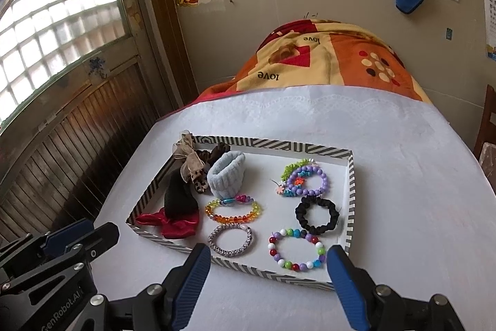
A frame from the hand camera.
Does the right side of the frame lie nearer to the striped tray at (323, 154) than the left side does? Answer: Yes
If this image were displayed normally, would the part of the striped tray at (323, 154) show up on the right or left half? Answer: Right
